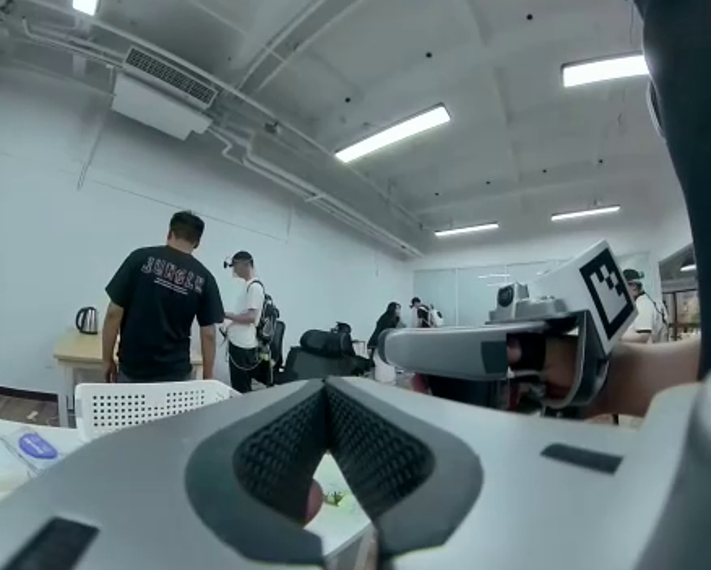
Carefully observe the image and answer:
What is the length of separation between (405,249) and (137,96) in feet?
18.097

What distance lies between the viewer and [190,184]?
91.00 inches

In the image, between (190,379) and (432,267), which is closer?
(190,379)

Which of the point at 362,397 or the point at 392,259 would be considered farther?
the point at 392,259

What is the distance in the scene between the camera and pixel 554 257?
4.600m

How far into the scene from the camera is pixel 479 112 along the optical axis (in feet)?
8.681

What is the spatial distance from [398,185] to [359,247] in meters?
1.495

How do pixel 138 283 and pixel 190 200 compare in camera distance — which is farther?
pixel 190 200

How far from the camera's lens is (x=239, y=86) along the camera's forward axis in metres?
1.782

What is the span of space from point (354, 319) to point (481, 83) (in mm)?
4211

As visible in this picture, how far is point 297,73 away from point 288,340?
11.411 ft

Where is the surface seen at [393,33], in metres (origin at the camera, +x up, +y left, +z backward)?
(2.367, -0.447, -1.646)

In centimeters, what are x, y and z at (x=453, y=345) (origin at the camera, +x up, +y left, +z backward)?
(-3.6, -5.8, -14.2)

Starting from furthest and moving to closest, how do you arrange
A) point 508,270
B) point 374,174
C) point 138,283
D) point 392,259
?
1. point 392,259
2. point 508,270
3. point 374,174
4. point 138,283

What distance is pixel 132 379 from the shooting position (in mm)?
838

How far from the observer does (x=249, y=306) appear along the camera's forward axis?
2062 mm

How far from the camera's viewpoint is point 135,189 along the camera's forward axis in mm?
1819

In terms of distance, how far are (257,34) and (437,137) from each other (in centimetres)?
276.0

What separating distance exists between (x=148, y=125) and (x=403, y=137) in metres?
2.788

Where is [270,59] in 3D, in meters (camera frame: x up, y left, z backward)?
(2.238, 0.794, -1.744)

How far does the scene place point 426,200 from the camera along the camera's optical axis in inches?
207.44

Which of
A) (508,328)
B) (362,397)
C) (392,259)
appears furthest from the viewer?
(392,259)

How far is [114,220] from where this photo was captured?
168.3cm
